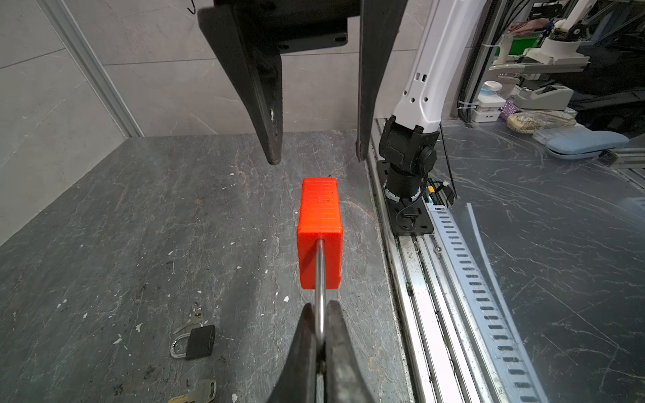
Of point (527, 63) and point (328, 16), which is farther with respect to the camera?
point (527, 63)

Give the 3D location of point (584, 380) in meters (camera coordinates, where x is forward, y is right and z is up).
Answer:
(0.248, 0.287, -0.195)

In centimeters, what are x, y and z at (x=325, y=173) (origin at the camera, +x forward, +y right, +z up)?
(53.1, 0.8, 3.9)

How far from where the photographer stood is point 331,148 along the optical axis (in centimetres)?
60.4

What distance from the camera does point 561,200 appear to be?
0.43 m

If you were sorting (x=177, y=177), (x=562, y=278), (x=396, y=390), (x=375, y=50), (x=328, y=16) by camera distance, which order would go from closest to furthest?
(x=375, y=50) → (x=328, y=16) → (x=396, y=390) → (x=562, y=278) → (x=177, y=177)

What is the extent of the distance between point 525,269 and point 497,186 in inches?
7.18

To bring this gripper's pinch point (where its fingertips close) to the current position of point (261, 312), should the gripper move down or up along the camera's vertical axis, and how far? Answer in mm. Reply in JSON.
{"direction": "down", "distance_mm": 109}

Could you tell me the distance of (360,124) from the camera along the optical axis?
0.409ft

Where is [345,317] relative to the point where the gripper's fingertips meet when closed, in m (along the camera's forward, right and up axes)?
(0.213, 0.032, -0.110)

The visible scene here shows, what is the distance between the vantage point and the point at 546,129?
0.57 metres

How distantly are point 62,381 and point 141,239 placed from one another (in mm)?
196

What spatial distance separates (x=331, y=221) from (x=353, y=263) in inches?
11.15

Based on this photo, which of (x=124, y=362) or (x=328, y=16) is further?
(x=124, y=362)

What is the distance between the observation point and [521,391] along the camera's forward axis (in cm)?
24.5

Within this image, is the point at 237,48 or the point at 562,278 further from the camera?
the point at 562,278

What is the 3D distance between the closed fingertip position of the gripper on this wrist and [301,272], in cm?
2.3

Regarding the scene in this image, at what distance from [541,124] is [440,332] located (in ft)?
1.96

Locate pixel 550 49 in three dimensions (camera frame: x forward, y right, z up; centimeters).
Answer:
(89.3, 90.5, 52.0)

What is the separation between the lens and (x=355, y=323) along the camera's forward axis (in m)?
0.30

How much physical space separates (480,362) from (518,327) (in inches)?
2.83

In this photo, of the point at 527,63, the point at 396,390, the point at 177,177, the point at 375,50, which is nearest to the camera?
the point at 375,50

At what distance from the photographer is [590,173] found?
0.48 m

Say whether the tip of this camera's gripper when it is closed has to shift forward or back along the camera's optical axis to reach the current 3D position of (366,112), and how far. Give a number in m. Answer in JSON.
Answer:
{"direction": "forward", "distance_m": 0.026}

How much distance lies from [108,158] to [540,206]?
102.1 cm

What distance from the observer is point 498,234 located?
1.264 feet

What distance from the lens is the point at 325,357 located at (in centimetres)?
7.1
